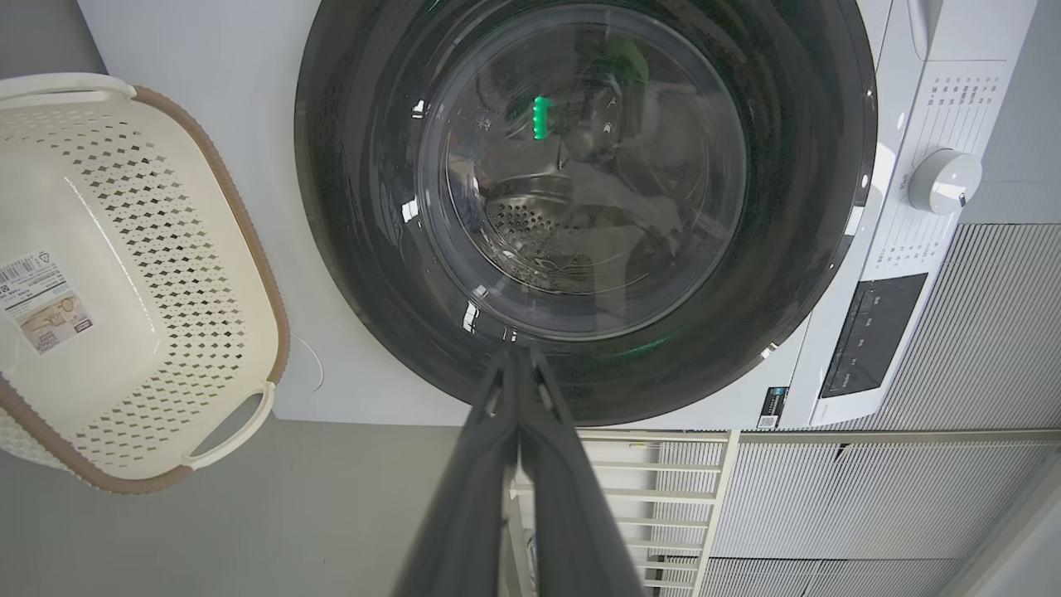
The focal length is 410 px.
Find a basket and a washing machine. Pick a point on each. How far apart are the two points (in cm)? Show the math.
Basket: pixel (145, 324), depth ≈ 42.2 cm
Washing machine: pixel (646, 187), depth ≈ 39.4 cm
Difference in the image plane ≈ 54.4 cm
Depth difference = 42.2 − 39.4 = 2.8 cm
Distance = √(difference in the image plane² + depth difference²) = √(54.4² + 2.8²) = 54.5 cm
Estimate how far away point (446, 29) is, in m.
0.312
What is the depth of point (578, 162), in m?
0.396
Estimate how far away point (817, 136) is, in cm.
30.4
